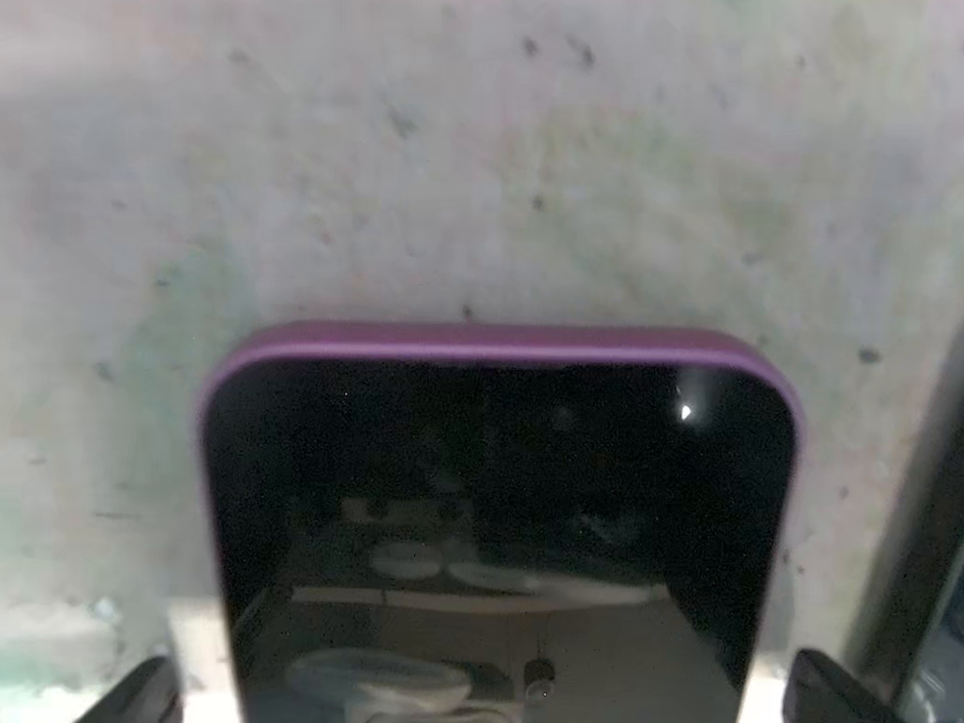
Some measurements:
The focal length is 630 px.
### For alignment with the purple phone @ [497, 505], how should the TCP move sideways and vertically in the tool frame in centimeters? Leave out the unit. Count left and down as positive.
[0, -3]

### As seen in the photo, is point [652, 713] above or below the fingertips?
below

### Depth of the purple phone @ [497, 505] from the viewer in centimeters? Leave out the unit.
8

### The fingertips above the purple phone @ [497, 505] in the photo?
no

